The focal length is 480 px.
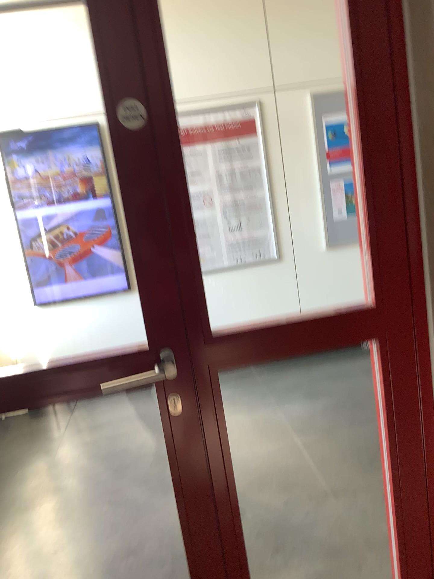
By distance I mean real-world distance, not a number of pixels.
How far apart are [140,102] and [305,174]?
2953 millimetres

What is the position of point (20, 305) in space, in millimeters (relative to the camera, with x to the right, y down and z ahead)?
(-1497, 133, 3648)

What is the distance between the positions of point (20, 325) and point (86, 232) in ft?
2.87

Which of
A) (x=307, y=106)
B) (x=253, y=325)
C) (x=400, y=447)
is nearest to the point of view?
(x=253, y=325)

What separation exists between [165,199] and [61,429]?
9.09 ft

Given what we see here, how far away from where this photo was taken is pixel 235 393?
11.7 feet

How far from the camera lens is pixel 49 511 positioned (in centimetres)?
245

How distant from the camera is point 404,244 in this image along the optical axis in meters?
1.15

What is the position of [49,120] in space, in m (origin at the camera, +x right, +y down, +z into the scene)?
(-1.22, -1.22, 3.49)

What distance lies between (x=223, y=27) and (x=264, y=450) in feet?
9.74

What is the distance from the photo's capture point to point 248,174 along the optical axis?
374 centimetres

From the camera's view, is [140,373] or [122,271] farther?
[122,271]

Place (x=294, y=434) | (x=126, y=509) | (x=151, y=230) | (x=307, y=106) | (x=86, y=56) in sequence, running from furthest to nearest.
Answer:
(x=307, y=106)
(x=86, y=56)
(x=294, y=434)
(x=126, y=509)
(x=151, y=230)

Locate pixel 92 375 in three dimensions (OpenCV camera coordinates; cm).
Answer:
(-28, 20, 109)

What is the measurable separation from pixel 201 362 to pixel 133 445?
2.09m

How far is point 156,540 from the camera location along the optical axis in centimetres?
211

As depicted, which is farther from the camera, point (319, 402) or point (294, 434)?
point (319, 402)

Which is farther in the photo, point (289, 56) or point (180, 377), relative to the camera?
point (289, 56)

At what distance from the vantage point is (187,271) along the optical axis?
1.09 meters

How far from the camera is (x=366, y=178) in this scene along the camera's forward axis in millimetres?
1121

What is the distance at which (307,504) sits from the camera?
220 centimetres

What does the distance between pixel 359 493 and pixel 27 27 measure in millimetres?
3599

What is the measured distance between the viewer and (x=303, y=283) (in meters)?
3.93
